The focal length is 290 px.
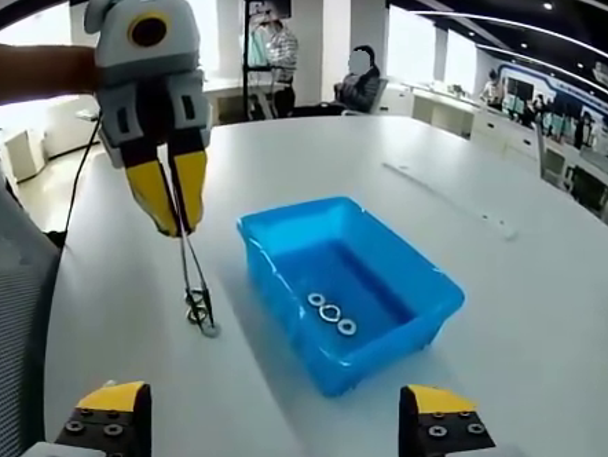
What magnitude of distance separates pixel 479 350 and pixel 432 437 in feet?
0.506

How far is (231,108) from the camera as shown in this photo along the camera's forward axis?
257.9 centimetres

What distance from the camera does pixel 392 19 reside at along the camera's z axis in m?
3.845

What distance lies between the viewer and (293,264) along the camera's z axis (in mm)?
284

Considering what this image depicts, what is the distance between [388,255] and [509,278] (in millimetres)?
182

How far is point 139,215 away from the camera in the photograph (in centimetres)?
35.8

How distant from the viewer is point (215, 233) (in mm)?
329

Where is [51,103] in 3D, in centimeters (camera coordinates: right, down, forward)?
(-351.7, -194.6, 269.4)

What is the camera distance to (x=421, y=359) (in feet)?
0.649

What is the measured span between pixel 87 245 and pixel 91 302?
113mm

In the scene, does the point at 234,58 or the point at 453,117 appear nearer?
the point at 453,117

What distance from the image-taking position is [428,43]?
14.300ft

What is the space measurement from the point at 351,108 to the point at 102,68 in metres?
2.372

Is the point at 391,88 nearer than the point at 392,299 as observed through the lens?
No

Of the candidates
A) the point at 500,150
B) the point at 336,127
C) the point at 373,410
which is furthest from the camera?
the point at 500,150

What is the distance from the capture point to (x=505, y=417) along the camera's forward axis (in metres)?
0.146

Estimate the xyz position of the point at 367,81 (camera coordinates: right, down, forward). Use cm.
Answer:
(54.7, -122.6, 216.9)

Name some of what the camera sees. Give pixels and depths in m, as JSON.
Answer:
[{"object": "thin metal tweezers", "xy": [191, 267], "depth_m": 0.274}, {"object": "blue container", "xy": [372, 281], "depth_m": 0.267}]
